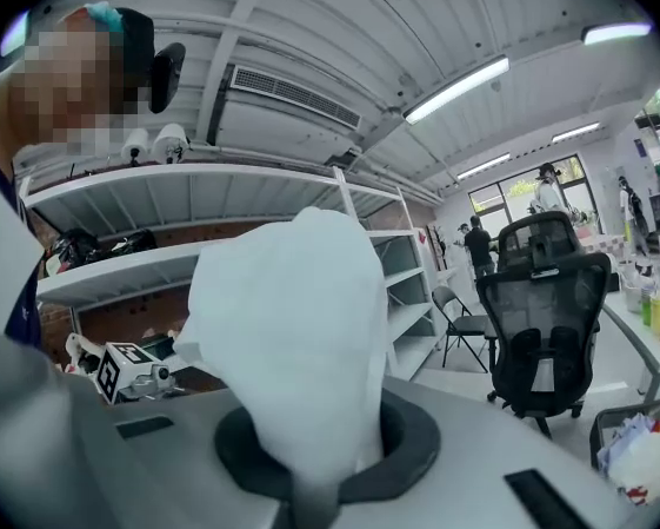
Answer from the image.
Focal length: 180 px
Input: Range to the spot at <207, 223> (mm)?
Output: 1196 millimeters
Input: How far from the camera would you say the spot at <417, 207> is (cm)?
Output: 416.8 centimeters
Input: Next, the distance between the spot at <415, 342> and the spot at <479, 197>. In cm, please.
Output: 463.1 centimeters
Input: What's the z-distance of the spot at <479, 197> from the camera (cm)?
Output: 387.4 centimeters
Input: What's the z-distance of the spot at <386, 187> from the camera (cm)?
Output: 276.2 centimeters
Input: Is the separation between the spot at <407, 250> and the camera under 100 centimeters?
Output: no
